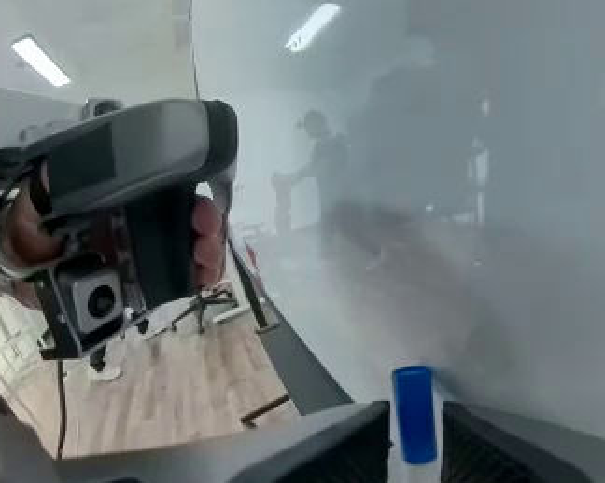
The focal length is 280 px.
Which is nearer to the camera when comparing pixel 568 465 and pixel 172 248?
pixel 568 465

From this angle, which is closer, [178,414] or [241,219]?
[241,219]

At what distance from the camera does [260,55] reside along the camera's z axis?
0.793 ft

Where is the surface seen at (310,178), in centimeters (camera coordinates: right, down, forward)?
(0.4, -4.2, 18.9)

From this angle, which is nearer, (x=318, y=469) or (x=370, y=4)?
(x=318, y=469)

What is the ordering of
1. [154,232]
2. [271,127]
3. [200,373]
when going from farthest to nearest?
[200,373]
[271,127]
[154,232]

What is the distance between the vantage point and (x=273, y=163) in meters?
0.266

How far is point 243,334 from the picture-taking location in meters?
2.256

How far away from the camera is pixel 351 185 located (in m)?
0.140

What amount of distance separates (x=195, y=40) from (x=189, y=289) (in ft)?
3.459

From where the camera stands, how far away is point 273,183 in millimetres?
284

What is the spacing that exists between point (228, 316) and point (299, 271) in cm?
242.1

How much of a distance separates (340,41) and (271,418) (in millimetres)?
1638

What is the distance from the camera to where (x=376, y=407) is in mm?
93

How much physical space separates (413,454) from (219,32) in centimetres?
57.2

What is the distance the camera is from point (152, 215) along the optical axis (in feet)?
0.433

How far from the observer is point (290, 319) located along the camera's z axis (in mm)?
389

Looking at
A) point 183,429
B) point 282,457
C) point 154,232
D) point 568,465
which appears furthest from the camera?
point 183,429

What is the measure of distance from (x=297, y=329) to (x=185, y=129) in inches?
12.41

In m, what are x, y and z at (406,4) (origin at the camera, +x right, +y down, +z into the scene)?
(0.027, -0.081, 0.077)

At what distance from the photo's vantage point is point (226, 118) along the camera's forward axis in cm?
9.2

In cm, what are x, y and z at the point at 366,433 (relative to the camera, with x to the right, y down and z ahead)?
(1.8, 6.6, 8.4)

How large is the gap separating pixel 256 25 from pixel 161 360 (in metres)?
2.643
